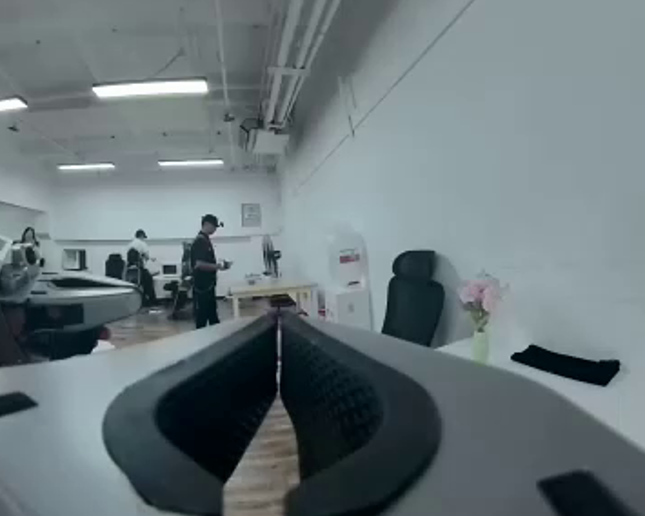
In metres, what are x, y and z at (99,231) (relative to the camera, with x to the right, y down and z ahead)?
(-4.633, -0.312, 4.670)

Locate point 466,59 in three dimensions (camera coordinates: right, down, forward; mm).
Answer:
(663, -815, 938)

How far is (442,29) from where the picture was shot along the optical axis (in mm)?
991

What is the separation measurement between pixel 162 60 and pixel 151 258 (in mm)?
3865

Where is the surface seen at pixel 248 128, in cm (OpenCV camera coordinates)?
(-107.8, -187.6, 359.1)

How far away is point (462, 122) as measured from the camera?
1085mm

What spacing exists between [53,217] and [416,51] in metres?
7.13

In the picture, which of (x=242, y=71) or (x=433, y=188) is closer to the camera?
(x=433, y=188)

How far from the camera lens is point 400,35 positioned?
1.28 meters

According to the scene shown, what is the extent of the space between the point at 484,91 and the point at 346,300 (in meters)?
1.72

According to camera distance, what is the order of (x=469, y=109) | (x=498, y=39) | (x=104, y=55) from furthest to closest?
(x=104, y=55)
(x=469, y=109)
(x=498, y=39)

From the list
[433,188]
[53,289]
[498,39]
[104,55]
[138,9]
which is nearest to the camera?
[53,289]

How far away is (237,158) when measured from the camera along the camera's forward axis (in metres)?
4.91

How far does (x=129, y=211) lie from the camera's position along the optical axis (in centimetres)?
476.7

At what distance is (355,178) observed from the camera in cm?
230.1

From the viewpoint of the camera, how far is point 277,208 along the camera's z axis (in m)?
5.34

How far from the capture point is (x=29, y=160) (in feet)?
12.35

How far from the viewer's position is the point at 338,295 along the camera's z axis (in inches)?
87.96

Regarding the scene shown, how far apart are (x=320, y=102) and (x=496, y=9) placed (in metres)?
2.38

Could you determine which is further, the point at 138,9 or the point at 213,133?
the point at 213,133

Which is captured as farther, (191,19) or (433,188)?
(191,19)

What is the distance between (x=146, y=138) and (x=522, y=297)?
5942mm

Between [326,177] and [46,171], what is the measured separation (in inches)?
250.07
